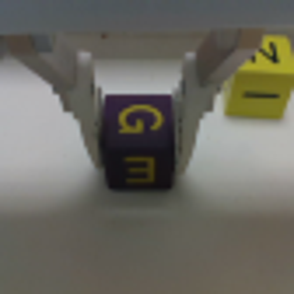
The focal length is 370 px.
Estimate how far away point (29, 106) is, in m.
0.23
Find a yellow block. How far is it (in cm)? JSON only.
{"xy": [260, 85], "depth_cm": 20.7}
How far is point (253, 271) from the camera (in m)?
0.16
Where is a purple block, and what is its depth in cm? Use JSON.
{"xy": [145, 145], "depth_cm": 17.1}
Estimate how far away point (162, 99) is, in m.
0.19
